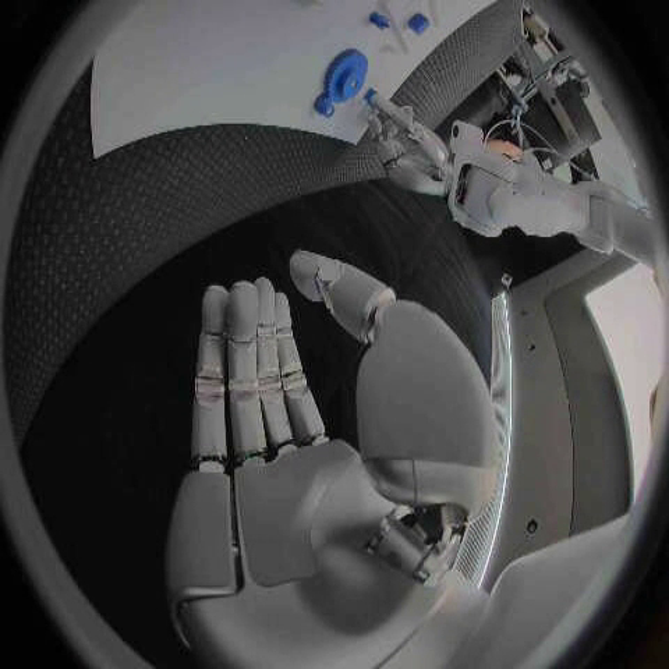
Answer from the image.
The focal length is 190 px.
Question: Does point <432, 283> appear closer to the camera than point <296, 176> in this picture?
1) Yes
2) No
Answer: 2

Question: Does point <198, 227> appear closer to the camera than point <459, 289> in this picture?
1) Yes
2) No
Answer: 1

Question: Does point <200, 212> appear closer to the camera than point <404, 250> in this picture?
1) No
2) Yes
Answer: 2

